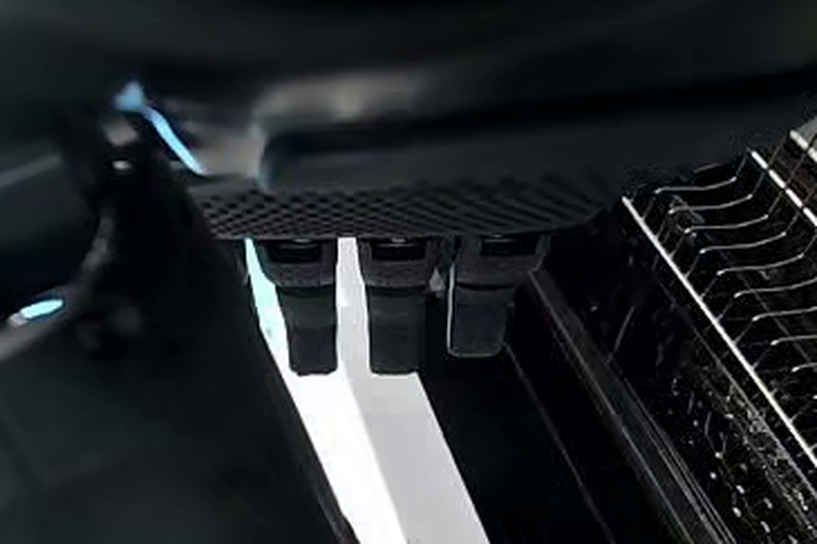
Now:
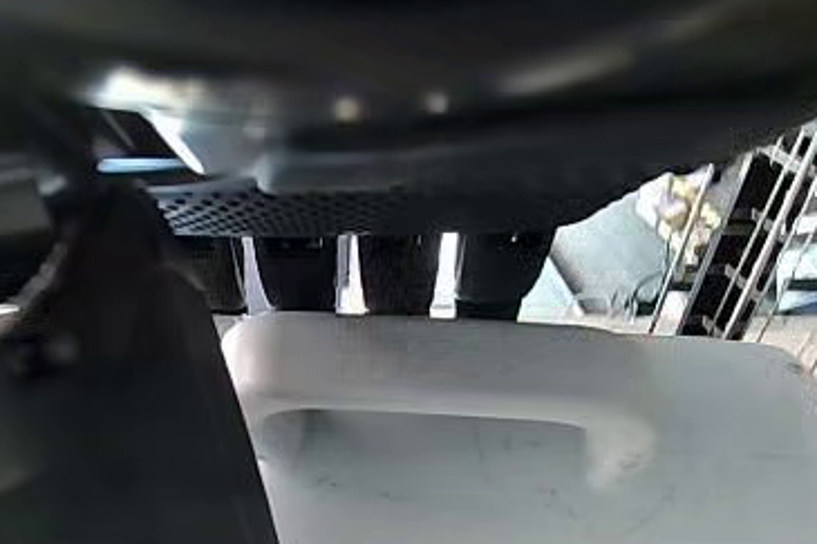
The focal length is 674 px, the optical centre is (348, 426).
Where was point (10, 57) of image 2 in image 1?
on the gripper
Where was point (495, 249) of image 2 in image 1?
on the gripper
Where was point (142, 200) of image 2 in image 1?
on the gripper
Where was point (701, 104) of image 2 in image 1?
on the gripper
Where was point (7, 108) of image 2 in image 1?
on the gripper
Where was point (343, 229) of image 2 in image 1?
on the gripper
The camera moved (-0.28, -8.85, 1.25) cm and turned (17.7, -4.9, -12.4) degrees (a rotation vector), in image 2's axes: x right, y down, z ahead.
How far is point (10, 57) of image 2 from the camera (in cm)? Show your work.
Match in image 1: it moves with the camera, so can't triangulate
Estimated depth ≈ 4.8 cm
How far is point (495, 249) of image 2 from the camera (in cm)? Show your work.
Match in image 1: it moves with the camera, so can't triangulate
Estimated depth ≈ 11.6 cm
